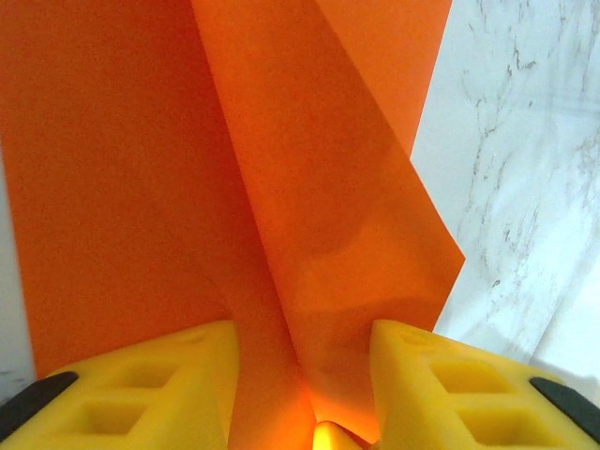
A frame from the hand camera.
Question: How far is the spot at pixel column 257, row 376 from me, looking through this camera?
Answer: 10.5 cm

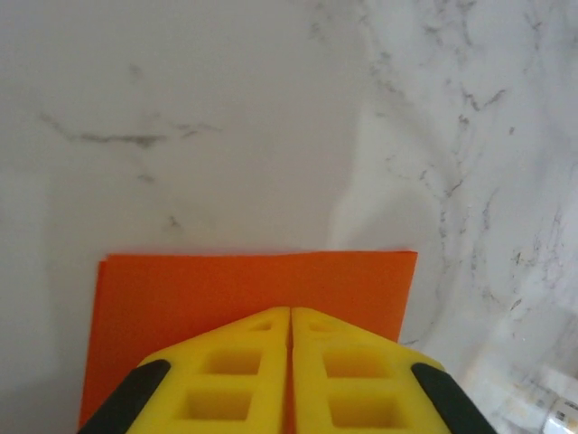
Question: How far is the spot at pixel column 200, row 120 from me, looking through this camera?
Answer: 6.3 cm

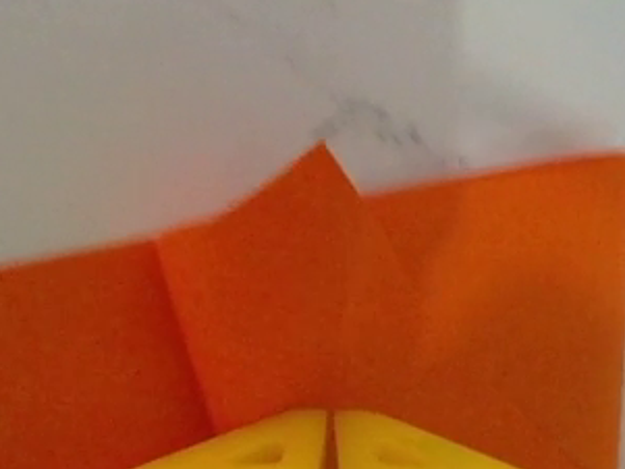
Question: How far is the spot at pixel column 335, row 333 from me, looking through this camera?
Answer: 9.3 cm

